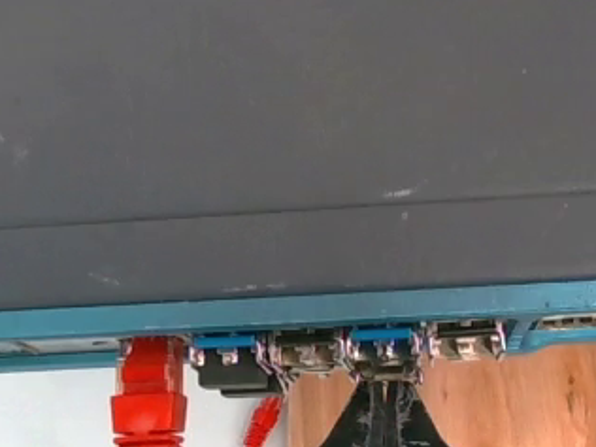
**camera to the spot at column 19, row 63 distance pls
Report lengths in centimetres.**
From where the picture was taken, the spot at column 19, row 63 is about 16 centimetres away.

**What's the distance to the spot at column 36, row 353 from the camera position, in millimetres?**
The spot at column 36, row 353 appears at a camera distance of 173 millimetres.

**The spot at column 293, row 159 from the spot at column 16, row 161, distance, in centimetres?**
As the crow flies, the spot at column 293, row 159 to the spot at column 16, row 161 is 5 centimetres.

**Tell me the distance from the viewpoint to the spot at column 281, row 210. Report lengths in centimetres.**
The spot at column 281, row 210 sits 14 centimetres from the camera.

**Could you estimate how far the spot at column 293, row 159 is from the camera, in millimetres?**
The z-distance from the camera to the spot at column 293, row 159 is 139 millimetres.

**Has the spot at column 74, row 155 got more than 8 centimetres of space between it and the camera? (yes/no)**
yes

